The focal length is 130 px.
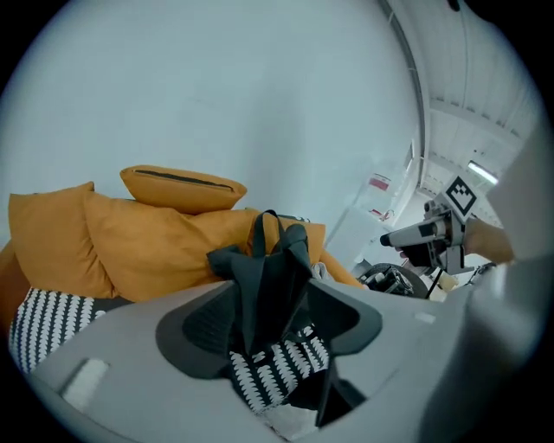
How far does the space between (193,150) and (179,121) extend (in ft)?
0.36

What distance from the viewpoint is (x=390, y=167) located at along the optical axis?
816mm

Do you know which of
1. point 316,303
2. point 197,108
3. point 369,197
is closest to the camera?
point 316,303

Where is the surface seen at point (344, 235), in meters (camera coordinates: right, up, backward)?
(0.611, -0.145, -1.095)

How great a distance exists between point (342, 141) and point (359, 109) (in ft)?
0.92

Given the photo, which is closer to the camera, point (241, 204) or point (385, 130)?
point (241, 204)

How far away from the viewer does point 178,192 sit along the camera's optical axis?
0.31 m

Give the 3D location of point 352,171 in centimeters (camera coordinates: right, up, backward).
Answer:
(58.0, 36.5, -87.7)

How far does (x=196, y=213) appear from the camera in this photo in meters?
0.37

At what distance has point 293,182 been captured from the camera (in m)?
0.67

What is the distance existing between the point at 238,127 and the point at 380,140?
1215mm

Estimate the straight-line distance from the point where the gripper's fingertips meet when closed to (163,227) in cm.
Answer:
35.1

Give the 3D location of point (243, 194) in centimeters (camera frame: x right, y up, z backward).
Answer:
(-10.7, 8.4, -41.7)

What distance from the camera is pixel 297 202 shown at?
763 millimetres

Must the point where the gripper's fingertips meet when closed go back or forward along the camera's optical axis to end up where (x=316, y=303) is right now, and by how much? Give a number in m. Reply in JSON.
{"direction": "back", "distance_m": 0.040}

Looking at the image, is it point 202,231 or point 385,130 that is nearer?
point 202,231

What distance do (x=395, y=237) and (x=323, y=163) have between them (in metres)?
0.64

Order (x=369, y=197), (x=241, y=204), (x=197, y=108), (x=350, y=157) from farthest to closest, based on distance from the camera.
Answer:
(x=369, y=197), (x=350, y=157), (x=241, y=204), (x=197, y=108)

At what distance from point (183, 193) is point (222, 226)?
0.481 ft

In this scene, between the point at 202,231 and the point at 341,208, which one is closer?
the point at 202,231

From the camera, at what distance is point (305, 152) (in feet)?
2.01

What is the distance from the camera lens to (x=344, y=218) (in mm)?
1097

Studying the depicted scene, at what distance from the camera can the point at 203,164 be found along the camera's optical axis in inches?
16.58

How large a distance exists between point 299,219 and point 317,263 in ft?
0.95

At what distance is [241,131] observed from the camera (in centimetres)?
42.7

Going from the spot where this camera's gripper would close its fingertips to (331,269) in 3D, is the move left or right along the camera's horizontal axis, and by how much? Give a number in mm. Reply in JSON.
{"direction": "right", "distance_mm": 320}

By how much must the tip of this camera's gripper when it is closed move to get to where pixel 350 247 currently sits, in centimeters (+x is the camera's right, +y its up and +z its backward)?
(64.5, -18.9, -94.3)
